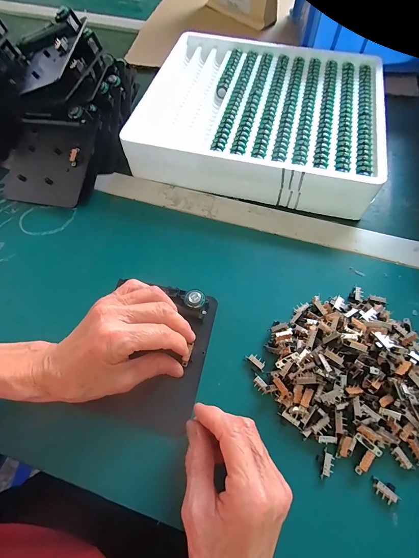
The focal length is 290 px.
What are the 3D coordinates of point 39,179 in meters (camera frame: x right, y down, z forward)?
(-0.228, -0.134, 0.383)

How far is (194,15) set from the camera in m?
0.641

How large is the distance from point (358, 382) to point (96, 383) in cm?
21.8

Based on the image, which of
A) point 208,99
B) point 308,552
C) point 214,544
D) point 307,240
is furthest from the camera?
point 208,99

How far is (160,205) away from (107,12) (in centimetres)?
63.0

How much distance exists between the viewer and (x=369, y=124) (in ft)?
1.232

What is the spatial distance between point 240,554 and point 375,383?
0.164 metres

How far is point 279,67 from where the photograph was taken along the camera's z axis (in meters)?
0.447

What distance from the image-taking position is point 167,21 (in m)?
0.615

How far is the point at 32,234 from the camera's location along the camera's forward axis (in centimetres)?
35.3

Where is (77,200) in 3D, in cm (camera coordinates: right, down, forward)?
(-17.0, -10.0, 36.7)

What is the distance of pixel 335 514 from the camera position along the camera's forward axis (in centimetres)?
22.2

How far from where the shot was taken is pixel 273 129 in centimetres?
37.3

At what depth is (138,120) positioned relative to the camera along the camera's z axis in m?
0.368

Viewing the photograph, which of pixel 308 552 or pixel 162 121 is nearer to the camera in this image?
pixel 308 552

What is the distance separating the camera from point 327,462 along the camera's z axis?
9.16 inches

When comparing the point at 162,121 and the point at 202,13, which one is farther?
the point at 202,13

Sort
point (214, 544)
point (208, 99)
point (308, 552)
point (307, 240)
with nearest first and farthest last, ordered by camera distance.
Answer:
1. point (214, 544)
2. point (308, 552)
3. point (307, 240)
4. point (208, 99)

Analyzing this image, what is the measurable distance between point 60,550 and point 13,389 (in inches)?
8.86

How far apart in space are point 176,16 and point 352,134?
0.541 m

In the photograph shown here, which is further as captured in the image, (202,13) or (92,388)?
(202,13)

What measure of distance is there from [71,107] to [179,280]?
0.254 meters

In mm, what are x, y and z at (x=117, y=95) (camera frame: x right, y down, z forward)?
(-135, -270, 420)
